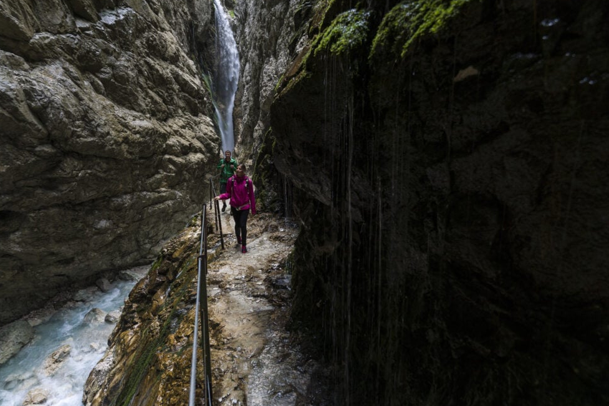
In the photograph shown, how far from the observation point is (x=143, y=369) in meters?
4.34

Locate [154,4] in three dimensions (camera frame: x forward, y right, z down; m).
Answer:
(15.29, -8.04, -10.63)

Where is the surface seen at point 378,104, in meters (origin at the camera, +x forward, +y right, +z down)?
(2.50, 0.64, -0.85)

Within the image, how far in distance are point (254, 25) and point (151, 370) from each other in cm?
1667

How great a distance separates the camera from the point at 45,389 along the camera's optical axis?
9.24 m

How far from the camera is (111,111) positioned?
1203 centimetres

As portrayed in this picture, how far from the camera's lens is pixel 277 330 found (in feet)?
14.8

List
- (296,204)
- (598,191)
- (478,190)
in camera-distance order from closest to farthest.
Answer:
(598,191) < (478,190) < (296,204)

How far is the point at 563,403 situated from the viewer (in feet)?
5.37

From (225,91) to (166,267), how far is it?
21644 millimetres

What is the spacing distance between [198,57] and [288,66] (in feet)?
75.5

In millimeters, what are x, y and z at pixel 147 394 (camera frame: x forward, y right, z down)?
(3708, -2052, 2497)

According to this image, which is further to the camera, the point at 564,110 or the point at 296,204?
the point at 296,204

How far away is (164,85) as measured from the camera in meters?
15.1

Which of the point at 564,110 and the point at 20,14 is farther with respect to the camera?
the point at 20,14

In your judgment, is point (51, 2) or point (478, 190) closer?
point (478, 190)

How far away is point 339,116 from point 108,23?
47.0 feet

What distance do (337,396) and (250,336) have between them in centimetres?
152

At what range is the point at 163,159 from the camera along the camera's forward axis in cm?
1450

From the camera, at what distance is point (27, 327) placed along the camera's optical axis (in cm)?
1169

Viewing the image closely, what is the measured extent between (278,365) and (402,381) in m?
1.89

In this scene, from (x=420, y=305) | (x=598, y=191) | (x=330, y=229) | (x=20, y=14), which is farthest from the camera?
(x=20, y=14)

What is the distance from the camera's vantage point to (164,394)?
3406mm
